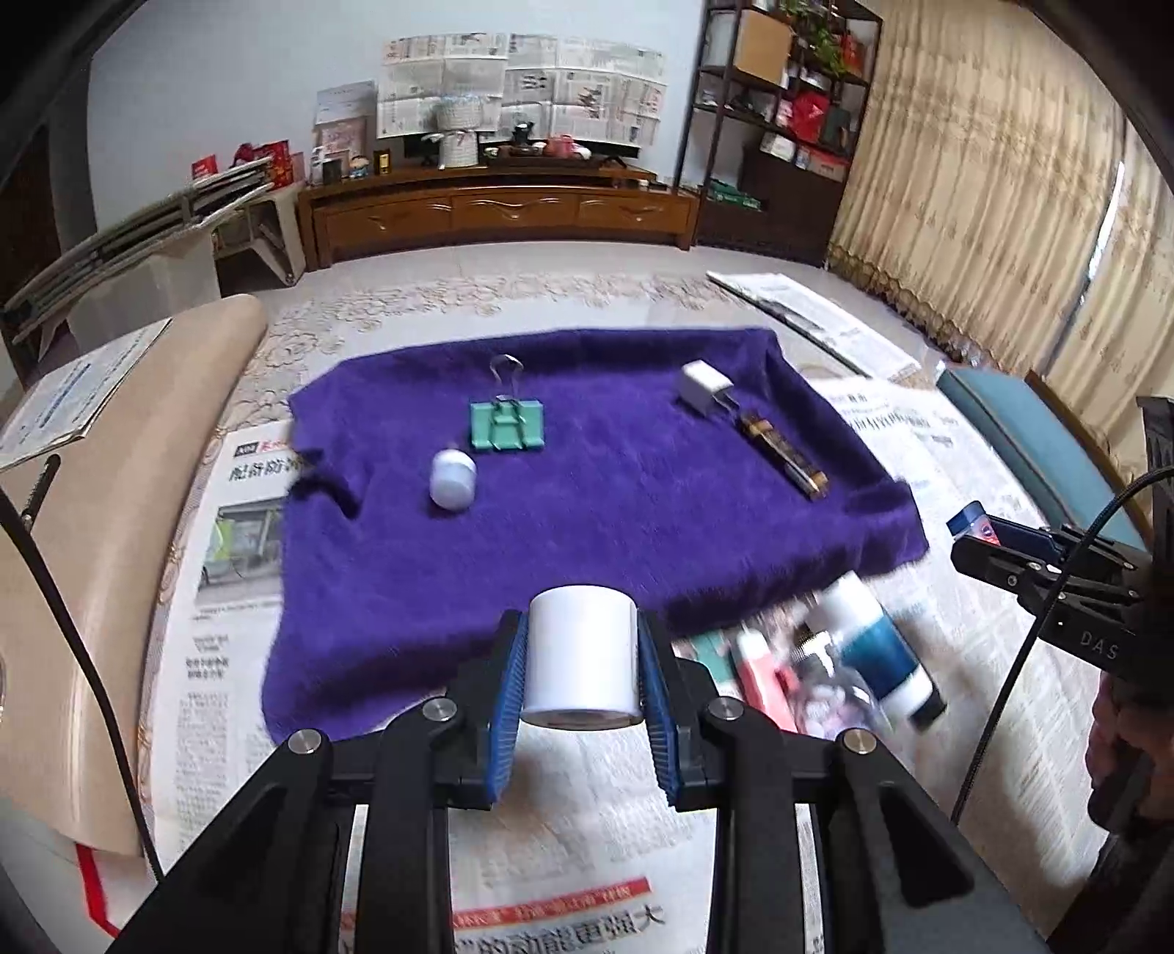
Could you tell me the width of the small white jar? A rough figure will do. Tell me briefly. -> 24 millimetres, roughly.
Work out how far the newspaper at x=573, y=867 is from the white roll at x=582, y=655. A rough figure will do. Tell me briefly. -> Around 109 millimetres.
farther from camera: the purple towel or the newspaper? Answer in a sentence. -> The purple towel is further away.
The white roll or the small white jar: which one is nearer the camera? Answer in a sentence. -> It's the white roll.
